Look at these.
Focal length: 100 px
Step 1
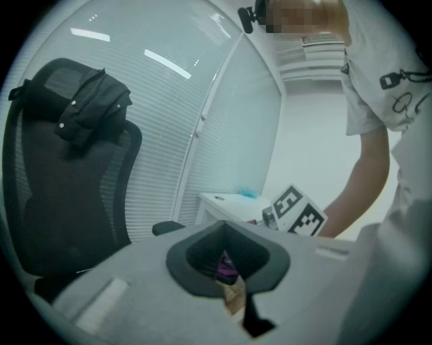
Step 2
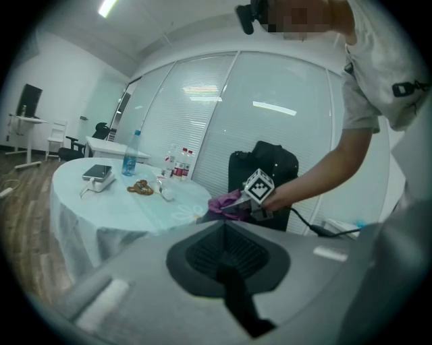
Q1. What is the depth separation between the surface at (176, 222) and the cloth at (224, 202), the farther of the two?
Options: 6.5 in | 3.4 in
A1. 3.4 in

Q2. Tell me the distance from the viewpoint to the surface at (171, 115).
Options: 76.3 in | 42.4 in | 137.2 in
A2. 42.4 in

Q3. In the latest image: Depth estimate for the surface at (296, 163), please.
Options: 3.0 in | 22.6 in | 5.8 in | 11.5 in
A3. 22.6 in

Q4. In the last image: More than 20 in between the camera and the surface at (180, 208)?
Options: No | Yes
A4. No

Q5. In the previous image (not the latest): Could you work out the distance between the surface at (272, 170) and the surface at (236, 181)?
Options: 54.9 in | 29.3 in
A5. 29.3 in

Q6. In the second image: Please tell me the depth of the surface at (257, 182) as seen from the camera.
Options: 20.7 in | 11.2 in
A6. 11.2 in

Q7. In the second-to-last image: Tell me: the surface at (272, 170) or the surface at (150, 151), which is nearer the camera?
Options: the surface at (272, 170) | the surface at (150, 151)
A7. the surface at (150, 151)

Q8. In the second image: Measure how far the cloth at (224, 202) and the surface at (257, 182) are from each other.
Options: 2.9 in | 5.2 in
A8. 5.2 in

